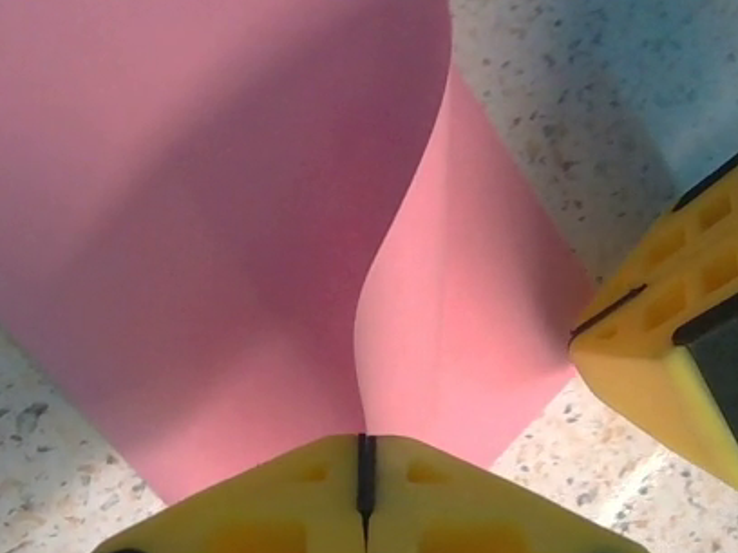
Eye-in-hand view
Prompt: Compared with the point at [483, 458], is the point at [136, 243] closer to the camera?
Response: Yep

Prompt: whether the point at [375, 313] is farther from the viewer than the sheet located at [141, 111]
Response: Yep

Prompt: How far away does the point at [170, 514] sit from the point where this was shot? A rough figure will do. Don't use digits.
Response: Seventy-two millimetres

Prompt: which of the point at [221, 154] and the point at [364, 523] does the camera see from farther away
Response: The point at [221, 154]

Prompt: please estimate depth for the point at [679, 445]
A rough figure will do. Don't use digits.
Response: One hundred thirty-eight millimetres

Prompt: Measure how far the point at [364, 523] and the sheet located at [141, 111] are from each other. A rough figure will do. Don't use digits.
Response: Eighty-four millimetres

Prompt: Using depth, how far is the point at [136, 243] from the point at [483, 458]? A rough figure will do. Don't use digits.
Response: Eighty-seven millimetres

